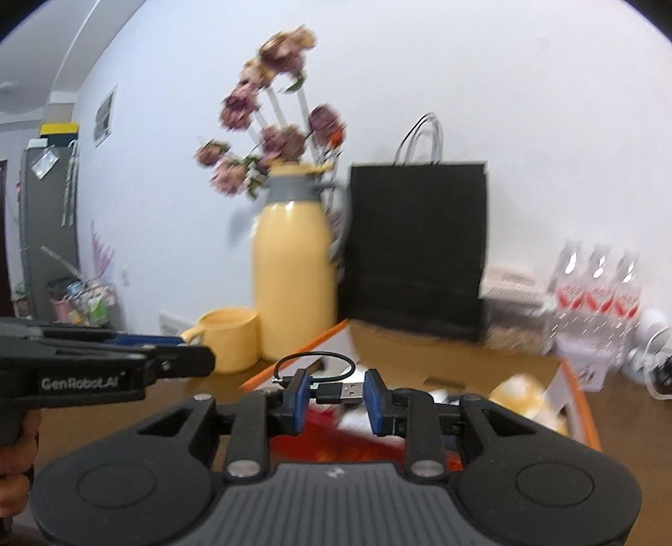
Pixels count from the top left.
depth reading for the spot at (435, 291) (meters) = 0.498
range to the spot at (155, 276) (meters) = 1.177
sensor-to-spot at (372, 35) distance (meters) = 0.522
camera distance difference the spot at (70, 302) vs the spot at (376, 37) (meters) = 0.858
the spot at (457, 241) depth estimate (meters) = 0.460
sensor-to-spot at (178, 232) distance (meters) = 1.026
